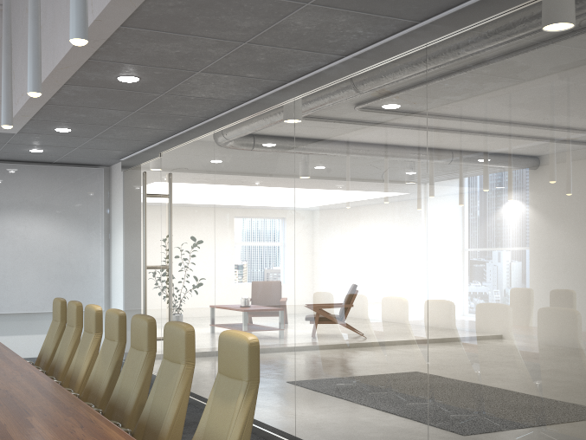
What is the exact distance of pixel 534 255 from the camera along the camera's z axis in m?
4.62

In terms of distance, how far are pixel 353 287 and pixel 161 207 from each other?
511 cm

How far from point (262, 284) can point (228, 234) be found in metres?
1.03

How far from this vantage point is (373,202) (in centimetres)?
613

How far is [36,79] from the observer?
12.4ft

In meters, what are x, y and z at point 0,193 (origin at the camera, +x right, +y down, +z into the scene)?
(-4.80, -0.43, 12.46)

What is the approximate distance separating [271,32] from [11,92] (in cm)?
200

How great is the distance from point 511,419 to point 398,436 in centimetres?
122

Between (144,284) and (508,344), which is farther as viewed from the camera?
(144,284)

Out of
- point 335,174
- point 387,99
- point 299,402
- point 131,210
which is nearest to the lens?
point 387,99

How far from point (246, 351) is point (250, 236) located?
13.3 ft

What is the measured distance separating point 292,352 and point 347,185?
5.89 feet

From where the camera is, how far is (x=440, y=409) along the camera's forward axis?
533 cm

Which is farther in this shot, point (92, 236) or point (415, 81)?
point (92, 236)

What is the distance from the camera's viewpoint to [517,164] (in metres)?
4.77

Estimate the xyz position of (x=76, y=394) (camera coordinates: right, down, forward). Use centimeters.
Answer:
(-186, 150, 647)

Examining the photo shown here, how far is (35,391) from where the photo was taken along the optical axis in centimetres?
525

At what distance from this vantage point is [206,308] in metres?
9.24

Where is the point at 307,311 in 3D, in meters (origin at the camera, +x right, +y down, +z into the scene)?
(0.13, 0.84, 7.03)

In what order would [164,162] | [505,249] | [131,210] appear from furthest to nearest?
[131,210] > [164,162] > [505,249]

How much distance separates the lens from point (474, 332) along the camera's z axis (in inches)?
199

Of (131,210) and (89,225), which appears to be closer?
(131,210)

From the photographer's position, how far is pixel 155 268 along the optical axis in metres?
11.0
